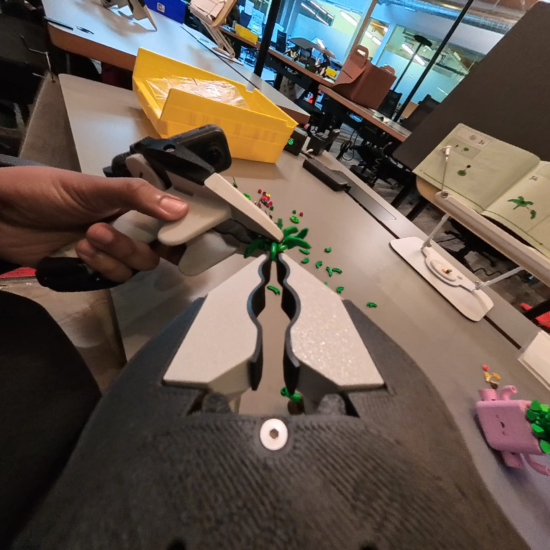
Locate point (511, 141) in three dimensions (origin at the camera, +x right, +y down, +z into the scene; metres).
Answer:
(0.384, -0.217, 0.374)

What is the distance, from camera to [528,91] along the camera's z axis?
36.8 cm

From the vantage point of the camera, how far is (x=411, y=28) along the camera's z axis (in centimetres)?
470.5

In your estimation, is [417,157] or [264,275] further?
[417,157]

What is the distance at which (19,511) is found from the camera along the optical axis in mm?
120

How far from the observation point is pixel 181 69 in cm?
51.0

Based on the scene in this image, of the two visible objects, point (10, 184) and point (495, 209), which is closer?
point (10, 184)

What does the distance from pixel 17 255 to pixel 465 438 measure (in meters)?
0.447

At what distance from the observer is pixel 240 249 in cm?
18.0

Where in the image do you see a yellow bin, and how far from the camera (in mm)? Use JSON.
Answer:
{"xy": [208, 113], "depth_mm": 421}

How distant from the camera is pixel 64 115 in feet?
1.831

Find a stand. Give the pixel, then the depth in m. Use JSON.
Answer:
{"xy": [467, 214], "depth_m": 0.389}

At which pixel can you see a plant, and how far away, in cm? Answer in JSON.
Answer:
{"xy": [506, 425], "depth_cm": 24.7}

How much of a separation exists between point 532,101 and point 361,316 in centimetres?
54.8

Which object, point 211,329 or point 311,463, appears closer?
point 311,463

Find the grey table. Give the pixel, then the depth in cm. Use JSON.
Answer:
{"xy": [372, 253], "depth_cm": 47.2}

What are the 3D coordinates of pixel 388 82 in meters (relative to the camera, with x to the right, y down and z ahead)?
(0.986, -1.684, 2.014)

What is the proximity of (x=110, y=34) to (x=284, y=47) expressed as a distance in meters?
4.534

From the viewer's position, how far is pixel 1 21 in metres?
0.795

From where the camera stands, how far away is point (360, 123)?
6.478ft

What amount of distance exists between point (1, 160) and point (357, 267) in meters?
0.431
